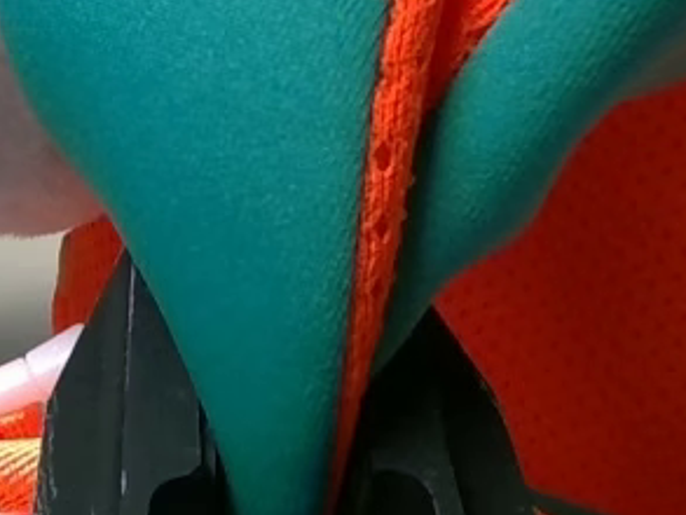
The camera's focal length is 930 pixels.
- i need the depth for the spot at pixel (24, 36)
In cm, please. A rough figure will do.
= 8
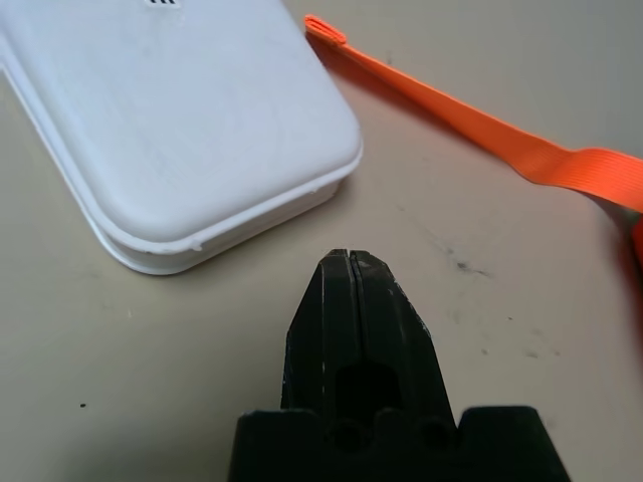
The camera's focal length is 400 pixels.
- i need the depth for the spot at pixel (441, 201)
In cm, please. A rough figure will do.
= 17
